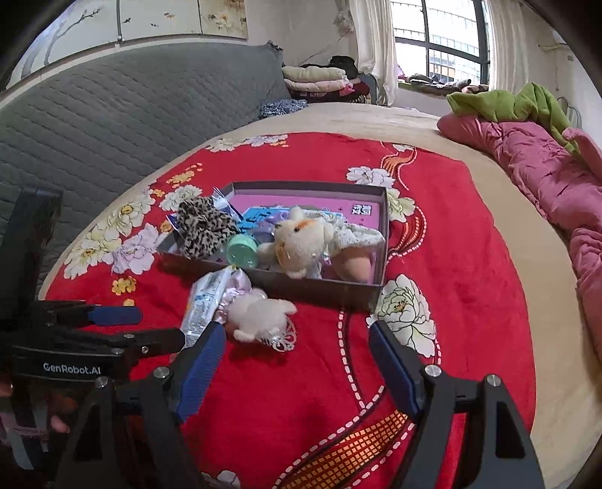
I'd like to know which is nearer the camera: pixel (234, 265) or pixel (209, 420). pixel (209, 420)
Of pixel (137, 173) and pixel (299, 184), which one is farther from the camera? pixel (137, 173)
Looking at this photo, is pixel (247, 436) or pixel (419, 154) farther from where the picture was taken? pixel (419, 154)
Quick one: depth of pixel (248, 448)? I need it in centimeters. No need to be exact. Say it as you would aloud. fourteen centimetres
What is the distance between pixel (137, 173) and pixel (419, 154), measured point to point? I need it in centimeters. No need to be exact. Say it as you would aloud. eighty-nine centimetres
